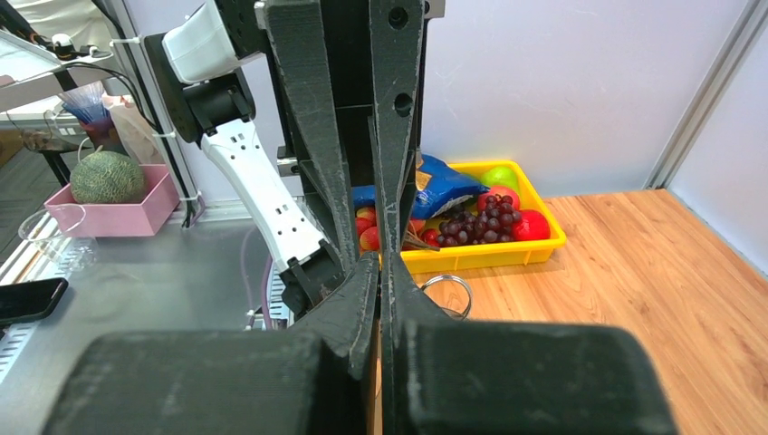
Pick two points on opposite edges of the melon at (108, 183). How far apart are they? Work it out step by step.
Real size ≈ 9.8 cm
Edges: (108, 151), (108, 203)
Size in the image = 203 − 151 = 52 px
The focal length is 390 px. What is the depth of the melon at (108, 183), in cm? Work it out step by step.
Depth = focal length × real size / size in the image = 390 × 9.8 / 52 = 73.5 cm
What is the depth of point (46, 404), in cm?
49.5
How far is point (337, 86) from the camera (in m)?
0.162
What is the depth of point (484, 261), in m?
0.657
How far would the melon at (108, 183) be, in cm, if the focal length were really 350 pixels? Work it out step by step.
Depth = focal length × real size / size in the image = 350 × 9.8 / 52 = 66.0 cm
